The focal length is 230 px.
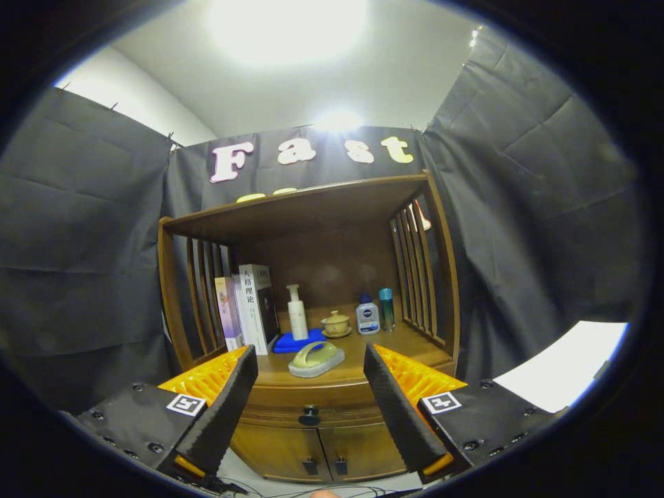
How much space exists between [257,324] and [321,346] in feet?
0.554

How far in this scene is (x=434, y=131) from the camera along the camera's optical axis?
4.594 feet

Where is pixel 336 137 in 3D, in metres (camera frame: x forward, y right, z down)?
(1.471, 0.048, -0.928)

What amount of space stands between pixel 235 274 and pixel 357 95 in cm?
294.5

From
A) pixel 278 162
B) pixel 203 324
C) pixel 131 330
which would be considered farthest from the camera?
pixel 278 162

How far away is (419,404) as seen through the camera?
0.066m

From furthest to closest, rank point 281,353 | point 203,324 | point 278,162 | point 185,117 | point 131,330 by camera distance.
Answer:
point 185,117
point 278,162
point 131,330
point 281,353
point 203,324

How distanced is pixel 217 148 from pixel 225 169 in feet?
0.867

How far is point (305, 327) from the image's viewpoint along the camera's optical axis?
58.3 cm

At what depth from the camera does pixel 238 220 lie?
467 millimetres

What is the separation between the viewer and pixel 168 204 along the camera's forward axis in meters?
1.065

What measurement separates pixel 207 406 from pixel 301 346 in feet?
1.651

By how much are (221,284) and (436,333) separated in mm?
516

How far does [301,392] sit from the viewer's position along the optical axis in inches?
12.48

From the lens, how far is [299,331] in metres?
0.569

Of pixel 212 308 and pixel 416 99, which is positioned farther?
pixel 416 99

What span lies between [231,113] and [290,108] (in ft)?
2.785

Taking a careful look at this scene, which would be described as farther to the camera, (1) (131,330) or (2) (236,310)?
(1) (131,330)

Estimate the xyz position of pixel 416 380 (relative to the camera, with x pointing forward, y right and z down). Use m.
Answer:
(0.092, 0.045, 0.076)

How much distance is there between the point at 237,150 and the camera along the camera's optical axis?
51.47 inches

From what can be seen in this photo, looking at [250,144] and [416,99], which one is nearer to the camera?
[250,144]

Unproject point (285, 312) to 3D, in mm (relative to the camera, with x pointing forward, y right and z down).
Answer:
(679, -145, 231)

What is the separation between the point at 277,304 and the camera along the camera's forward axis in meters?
0.685
